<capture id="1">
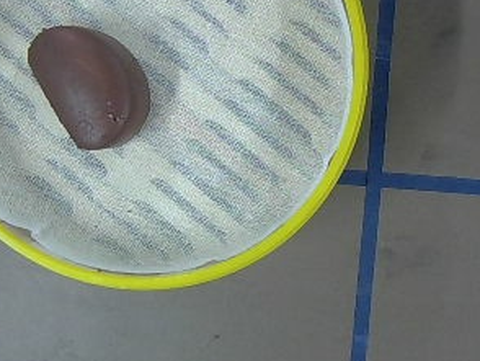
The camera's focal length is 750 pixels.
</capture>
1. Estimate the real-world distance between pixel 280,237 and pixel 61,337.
About 0.199 metres
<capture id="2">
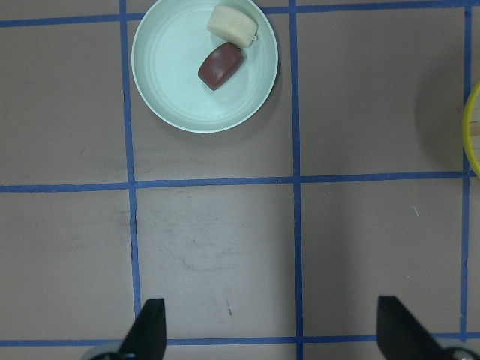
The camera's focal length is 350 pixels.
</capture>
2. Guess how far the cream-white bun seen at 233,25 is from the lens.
About 0.465 metres
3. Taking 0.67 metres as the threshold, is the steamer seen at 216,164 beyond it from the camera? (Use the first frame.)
No
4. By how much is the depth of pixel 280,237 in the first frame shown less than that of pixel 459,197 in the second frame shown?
0.123 metres
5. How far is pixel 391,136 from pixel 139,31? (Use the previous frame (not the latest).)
About 0.173 metres
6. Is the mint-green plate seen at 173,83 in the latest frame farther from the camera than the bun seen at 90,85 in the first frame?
Yes
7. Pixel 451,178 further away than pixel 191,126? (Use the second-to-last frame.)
Yes
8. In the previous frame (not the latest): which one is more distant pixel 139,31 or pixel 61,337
Pixel 61,337
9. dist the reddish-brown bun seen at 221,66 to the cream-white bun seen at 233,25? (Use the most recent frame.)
About 0.062 metres
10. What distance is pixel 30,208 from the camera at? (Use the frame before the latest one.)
About 0.402 metres
